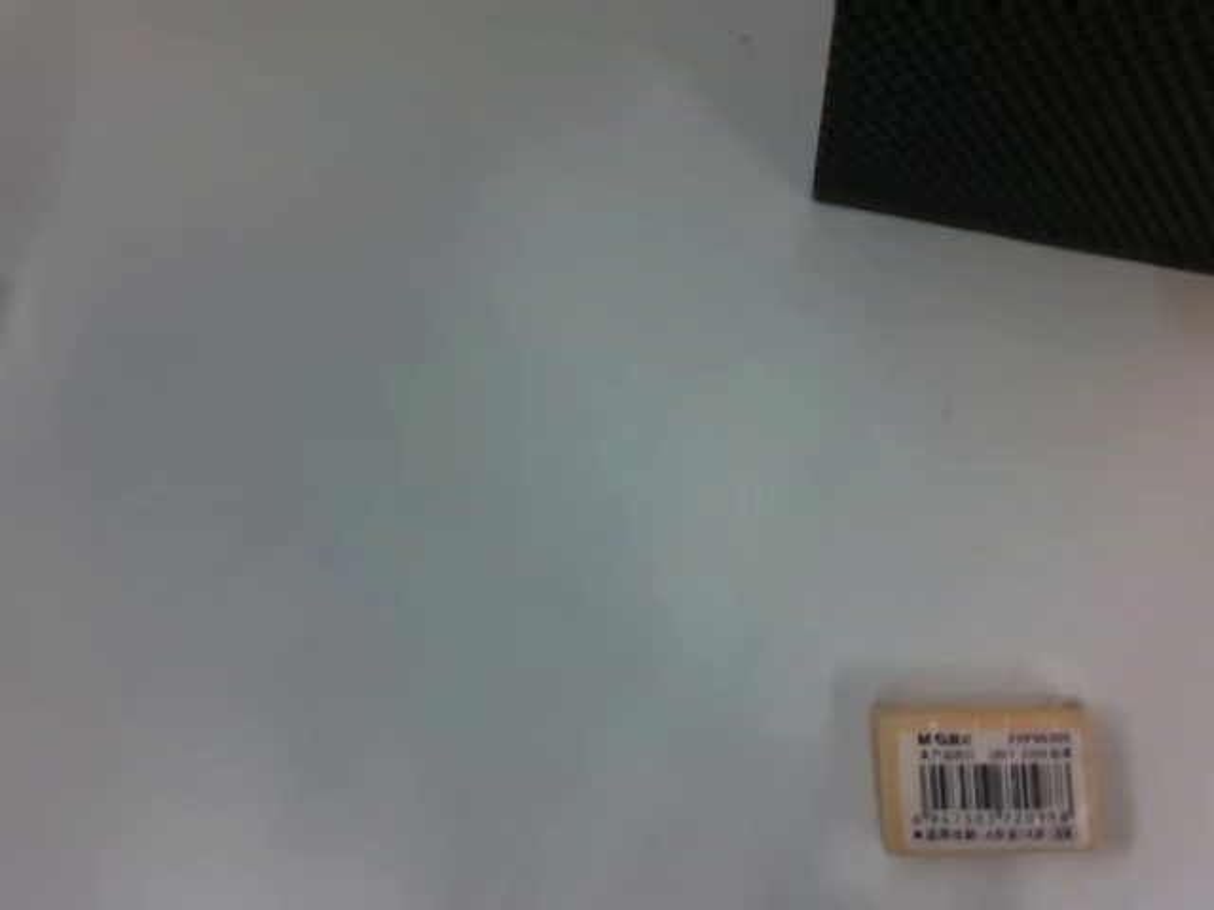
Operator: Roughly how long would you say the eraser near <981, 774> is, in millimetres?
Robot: About 32 mm, I think.
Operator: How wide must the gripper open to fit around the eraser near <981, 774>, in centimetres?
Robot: About 2.2 cm.
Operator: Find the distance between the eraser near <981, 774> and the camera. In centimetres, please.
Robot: It's roughly 17.3 cm from the lens.
